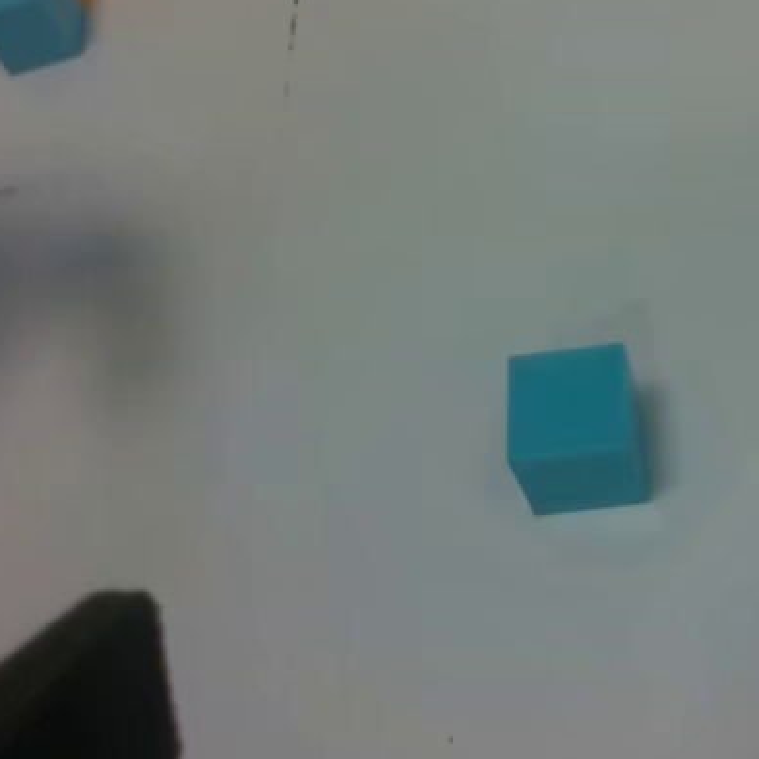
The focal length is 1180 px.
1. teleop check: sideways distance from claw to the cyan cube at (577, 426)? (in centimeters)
Right: 1.3 cm.
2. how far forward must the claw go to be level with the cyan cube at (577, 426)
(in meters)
0.232 m.
